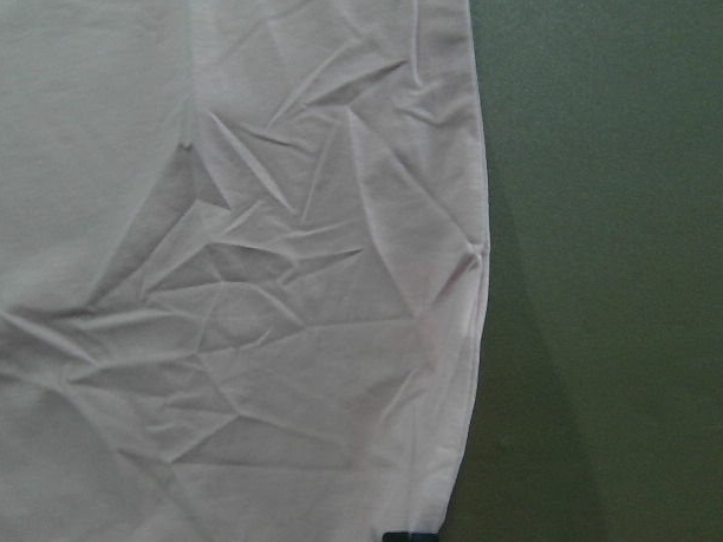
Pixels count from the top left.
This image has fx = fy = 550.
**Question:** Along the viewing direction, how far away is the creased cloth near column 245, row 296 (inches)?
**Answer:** Roughly 8.3 in from the viewpoint.

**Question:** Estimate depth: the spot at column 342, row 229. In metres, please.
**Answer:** 0.208 m.

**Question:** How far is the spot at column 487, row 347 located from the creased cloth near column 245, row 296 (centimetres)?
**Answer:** The distance is about 9.3 cm.

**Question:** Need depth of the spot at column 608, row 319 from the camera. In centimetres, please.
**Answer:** 19.2 cm from the camera.

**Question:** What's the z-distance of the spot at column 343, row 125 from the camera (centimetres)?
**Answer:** 21.3 cm.

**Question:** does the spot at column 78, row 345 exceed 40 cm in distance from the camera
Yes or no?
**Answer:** no

